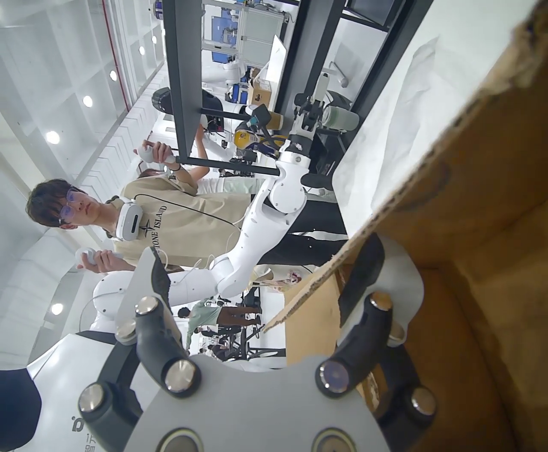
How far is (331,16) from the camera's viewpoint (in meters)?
0.41

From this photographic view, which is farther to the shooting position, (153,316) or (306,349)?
(306,349)

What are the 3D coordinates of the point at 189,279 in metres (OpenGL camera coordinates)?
(-0.202, -0.145, -0.542)

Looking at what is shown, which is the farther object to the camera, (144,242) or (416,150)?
(144,242)

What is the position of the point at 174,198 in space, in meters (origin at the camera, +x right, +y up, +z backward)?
(-0.391, 0.107, -0.871)

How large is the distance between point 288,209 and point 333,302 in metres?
0.27

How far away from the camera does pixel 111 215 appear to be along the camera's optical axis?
834 millimetres

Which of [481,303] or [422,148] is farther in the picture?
[422,148]

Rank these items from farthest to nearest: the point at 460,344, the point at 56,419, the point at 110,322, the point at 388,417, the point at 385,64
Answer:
the point at 385,64, the point at 110,322, the point at 56,419, the point at 460,344, the point at 388,417

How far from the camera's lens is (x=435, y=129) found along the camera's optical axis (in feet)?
0.96

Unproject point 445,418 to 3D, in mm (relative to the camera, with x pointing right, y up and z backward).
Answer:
(163, -175, -168)

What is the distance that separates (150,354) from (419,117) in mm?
444

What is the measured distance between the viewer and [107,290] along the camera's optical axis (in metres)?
0.43

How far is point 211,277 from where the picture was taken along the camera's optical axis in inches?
22.30

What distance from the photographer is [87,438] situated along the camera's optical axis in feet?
0.88

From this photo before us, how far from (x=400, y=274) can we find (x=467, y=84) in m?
0.34

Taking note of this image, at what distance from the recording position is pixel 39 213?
2.324 feet

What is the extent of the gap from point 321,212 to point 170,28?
746 mm

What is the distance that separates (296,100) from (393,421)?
0.57 m

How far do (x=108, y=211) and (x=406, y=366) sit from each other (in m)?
1.04

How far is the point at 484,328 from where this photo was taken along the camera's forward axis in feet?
0.68

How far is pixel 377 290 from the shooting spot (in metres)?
0.08

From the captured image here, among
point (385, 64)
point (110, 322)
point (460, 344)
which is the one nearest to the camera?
point (460, 344)
